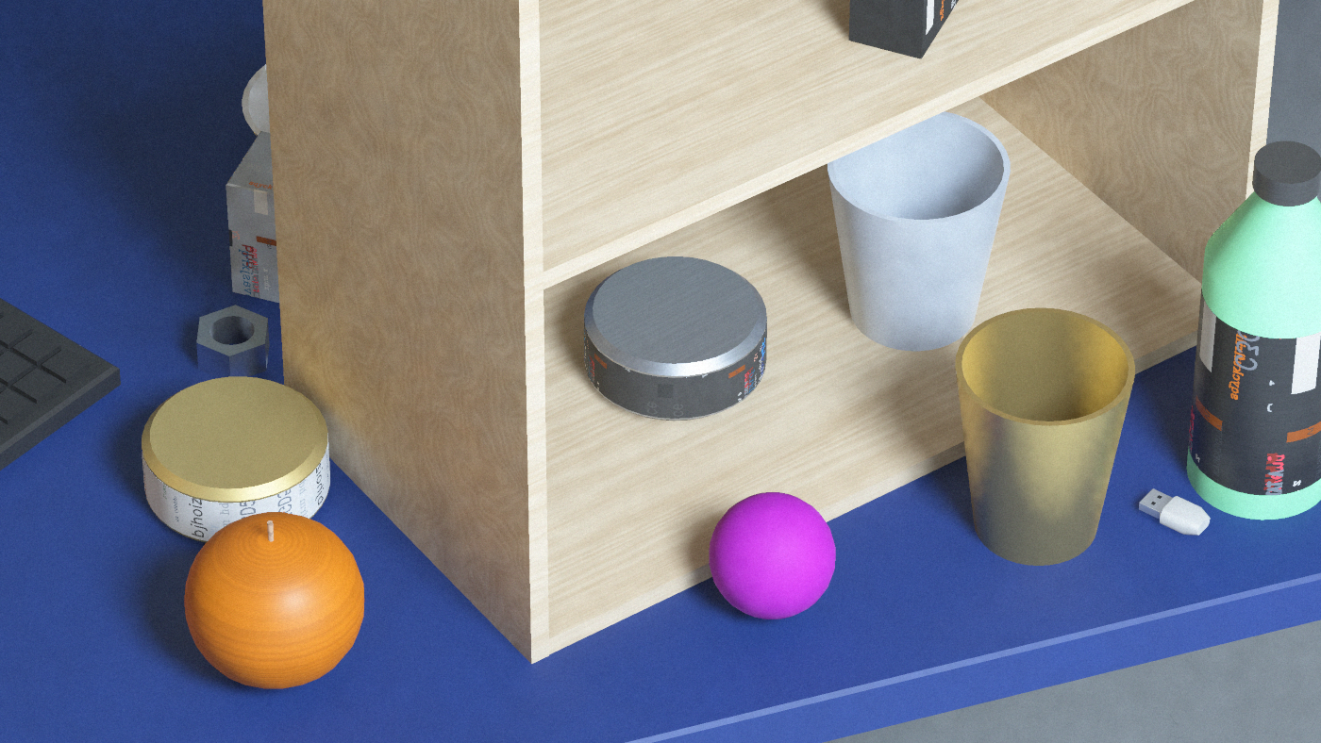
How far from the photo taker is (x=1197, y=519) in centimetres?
258.8

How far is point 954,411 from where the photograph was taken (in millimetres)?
2642

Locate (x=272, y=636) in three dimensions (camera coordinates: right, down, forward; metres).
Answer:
(-0.168, 0.115, 2.469)

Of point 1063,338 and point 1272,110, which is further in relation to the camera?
point 1272,110

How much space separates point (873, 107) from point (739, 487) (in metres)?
0.220

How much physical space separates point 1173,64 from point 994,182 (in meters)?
0.100

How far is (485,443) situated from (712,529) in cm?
14.9

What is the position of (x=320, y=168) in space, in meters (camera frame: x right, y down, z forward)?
(-0.150, -0.090, 2.514)

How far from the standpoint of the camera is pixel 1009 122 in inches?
110.40

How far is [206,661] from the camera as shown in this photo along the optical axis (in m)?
2.529

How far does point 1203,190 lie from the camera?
2678mm

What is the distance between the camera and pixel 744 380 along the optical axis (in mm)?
2634

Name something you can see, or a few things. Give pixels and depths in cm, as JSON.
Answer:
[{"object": "ball", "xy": [772, 555], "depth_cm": 251.2}, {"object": "bottle", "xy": [1262, 346], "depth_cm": 253.3}]

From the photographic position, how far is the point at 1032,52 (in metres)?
2.500

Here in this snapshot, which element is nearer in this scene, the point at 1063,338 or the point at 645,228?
the point at 645,228

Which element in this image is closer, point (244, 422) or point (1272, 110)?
point (244, 422)

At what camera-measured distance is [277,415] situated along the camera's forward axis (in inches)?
102.40

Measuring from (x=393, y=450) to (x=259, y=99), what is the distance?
11.84 inches
